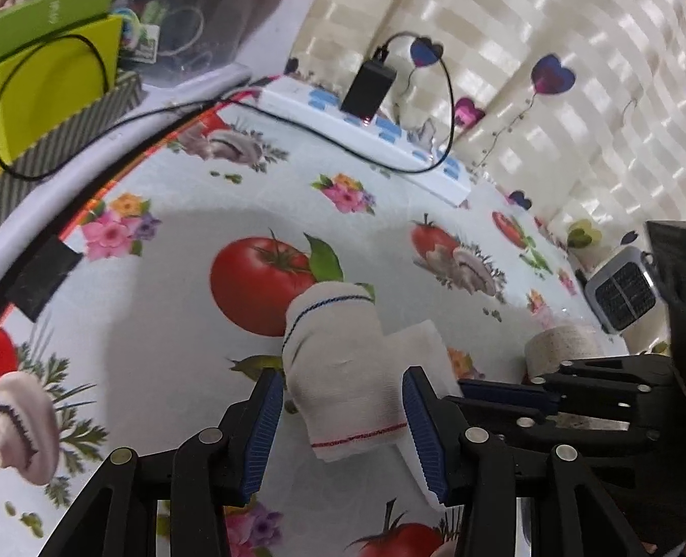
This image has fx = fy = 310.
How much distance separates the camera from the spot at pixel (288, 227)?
Looks like 21.1cm.

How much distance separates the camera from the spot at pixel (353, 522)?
Looks like 11.9cm.

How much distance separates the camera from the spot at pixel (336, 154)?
Looks like 29.9cm.

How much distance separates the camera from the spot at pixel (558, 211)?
Looks like 44.6cm.

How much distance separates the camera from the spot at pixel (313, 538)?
Looks like 10.7cm.

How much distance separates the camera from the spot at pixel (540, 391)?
Looks like 12.5cm.

